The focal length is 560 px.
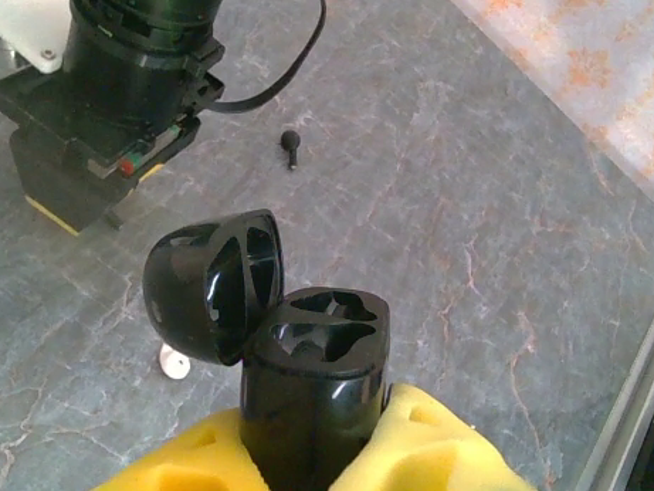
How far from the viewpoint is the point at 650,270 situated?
0.583 m

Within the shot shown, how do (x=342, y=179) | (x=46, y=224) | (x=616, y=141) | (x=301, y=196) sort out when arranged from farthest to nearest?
(x=616, y=141) > (x=342, y=179) > (x=301, y=196) > (x=46, y=224)

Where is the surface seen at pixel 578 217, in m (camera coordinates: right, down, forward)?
(0.252, -0.028, 0.573)

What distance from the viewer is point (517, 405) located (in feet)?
1.343

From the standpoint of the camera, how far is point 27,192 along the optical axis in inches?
11.00

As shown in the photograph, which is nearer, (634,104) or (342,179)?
(342,179)

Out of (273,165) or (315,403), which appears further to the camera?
(273,165)

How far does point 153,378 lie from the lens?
300 millimetres

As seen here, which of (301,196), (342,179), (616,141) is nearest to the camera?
(301,196)

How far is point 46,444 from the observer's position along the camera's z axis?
0.260 meters

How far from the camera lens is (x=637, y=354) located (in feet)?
1.656

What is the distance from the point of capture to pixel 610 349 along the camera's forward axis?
0.490 m

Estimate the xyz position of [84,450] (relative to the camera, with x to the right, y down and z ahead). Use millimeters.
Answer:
(-118, 100, 267)

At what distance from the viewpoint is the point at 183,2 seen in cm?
20.8

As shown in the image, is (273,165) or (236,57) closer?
(273,165)

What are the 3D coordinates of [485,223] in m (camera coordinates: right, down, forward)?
(0.140, -0.020, 0.500)

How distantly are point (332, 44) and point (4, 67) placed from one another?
0.965 feet

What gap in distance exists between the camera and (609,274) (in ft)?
1.791

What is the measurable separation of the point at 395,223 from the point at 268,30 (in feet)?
0.707

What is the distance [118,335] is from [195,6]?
0.181 metres

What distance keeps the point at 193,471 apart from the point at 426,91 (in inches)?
21.37

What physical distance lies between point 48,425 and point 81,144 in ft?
0.453

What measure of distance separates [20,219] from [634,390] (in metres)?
0.482
